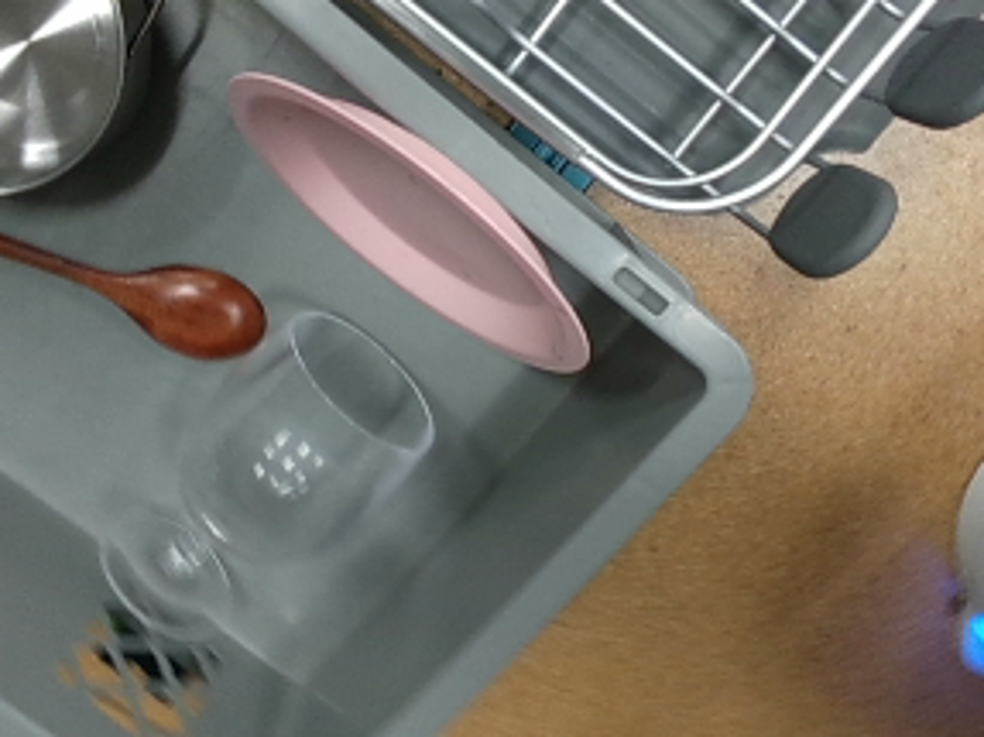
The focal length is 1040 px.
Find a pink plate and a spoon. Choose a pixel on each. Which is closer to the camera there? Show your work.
Pink plate: at (372, 179), depth ≈ 41.6 cm
Spoon: at (193, 310), depth ≈ 46.6 cm
Compare the depths: 41.6 < 46.6
Closer: pink plate
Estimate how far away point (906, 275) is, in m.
0.51
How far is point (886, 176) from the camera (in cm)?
49.8
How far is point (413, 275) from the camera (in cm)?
45.4
